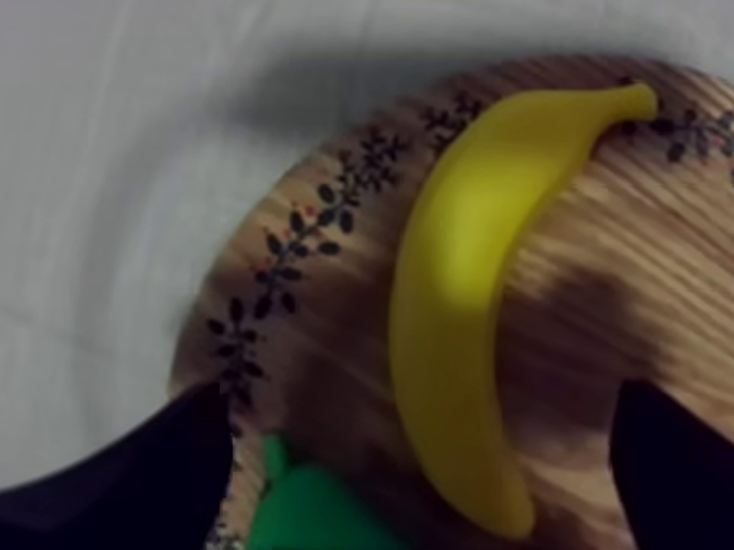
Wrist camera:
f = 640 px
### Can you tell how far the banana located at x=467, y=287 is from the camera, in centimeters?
17.0 centimeters

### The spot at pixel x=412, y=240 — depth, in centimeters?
17.6 centimeters

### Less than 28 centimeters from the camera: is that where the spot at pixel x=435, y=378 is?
Yep

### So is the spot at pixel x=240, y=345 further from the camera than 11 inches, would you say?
Nope

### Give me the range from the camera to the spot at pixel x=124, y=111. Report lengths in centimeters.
24.2 centimeters

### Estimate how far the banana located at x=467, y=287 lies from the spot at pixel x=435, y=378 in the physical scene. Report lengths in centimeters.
2.7 centimeters

